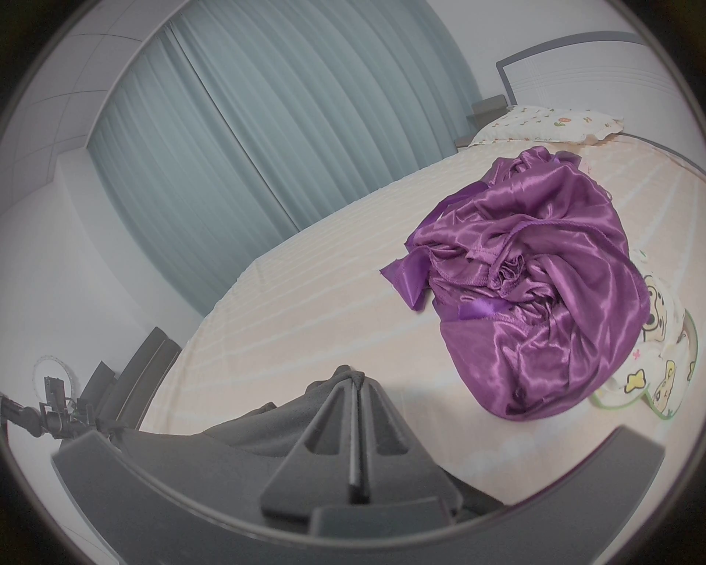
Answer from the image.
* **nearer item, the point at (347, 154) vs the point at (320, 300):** The point at (320, 300).
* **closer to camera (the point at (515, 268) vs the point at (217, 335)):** The point at (515, 268).
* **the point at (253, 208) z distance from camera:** 130.9 centimetres.
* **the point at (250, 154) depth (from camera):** 109.0 centimetres.
